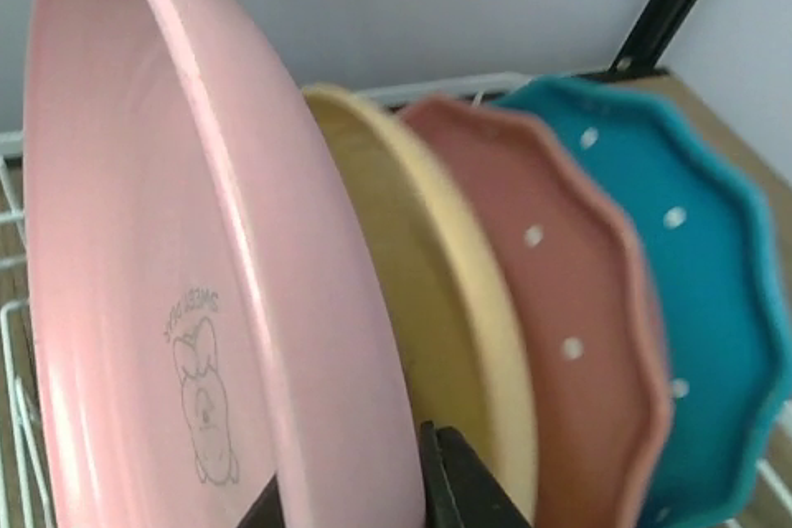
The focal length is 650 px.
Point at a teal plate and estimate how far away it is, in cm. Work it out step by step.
Pixel: (700, 216)
Edge pixels: (613, 88), (737, 512)
Apparent span = √((737 - 613)² + (512 - 88)²) = 442 px
Physical span ≈ 15.2 cm
Depth = focal length × physical span / apparent span = 650 × 15.2 / 442 = 22.4 cm
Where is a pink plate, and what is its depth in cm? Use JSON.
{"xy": [216, 352], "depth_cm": 15.7}
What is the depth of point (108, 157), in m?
0.184
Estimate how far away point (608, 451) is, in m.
0.198
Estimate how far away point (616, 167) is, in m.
0.253
